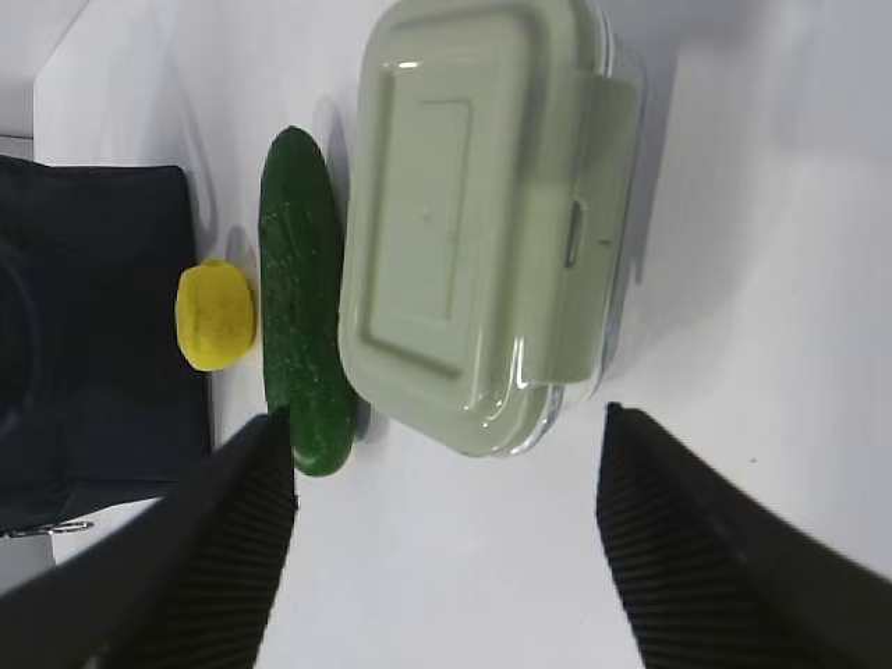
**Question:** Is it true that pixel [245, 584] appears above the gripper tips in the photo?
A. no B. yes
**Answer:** A

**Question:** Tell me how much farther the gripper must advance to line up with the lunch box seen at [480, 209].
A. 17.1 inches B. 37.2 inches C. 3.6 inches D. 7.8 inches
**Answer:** C

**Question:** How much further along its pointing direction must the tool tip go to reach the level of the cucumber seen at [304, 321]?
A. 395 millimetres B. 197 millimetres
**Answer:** B

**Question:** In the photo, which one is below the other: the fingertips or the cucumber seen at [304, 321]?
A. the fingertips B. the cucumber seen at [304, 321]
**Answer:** A

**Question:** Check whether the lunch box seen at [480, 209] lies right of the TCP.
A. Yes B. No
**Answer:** A

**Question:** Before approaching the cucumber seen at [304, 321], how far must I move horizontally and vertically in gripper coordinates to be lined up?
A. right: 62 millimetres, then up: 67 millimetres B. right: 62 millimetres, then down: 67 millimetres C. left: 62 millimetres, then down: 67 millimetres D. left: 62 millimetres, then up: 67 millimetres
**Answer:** C

